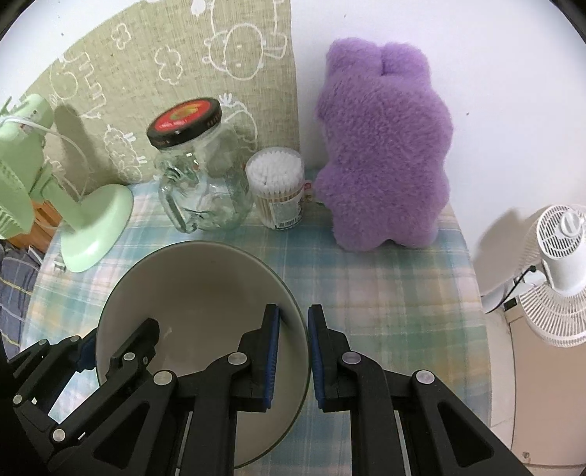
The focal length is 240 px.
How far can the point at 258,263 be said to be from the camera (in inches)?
4.90

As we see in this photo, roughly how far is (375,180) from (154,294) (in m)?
0.191

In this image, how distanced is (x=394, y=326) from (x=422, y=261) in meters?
0.081

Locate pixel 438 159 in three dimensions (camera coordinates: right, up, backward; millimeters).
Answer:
(129, 72, -179)

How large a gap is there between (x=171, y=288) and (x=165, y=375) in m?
0.086

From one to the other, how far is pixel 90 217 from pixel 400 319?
45.2cm

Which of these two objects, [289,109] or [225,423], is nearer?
[225,423]

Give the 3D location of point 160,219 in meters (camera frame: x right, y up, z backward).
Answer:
(-0.183, 0.028, -0.295)

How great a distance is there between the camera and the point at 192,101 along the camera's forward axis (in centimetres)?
19.1

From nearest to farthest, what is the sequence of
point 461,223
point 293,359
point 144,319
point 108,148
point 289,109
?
point 293,359 → point 144,319 → point 289,109 → point 108,148 → point 461,223

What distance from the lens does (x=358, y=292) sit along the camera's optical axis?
22.3 cm

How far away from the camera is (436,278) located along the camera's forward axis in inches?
8.78

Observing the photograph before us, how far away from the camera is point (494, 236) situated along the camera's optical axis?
1.397ft

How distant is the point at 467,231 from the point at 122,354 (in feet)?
1.928

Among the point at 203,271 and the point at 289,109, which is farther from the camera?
the point at 289,109

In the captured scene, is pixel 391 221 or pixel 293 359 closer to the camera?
pixel 293 359

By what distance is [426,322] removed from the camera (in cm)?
19.9

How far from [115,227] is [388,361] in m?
0.382

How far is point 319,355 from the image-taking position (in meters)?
0.080

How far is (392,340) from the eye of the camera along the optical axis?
194 mm

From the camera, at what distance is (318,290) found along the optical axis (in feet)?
0.747

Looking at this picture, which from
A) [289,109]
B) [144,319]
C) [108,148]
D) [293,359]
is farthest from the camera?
[108,148]

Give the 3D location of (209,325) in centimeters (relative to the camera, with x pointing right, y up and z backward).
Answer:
(-5.8, -6.0, -15.2)
